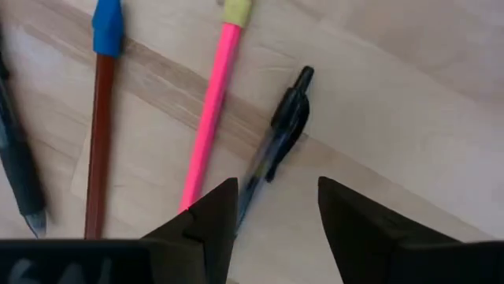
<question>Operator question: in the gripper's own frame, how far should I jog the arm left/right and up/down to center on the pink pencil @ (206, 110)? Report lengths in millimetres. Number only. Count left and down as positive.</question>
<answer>[31, -30]</answer>
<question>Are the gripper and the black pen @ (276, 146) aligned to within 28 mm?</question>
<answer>yes</answer>
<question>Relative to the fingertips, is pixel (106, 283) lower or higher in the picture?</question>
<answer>lower</answer>
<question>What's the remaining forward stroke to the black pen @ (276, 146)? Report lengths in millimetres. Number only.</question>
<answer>11</answer>
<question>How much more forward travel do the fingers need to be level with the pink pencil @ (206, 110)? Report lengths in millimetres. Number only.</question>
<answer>14</answer>
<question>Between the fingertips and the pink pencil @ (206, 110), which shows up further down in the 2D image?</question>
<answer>the fingertips</answer>
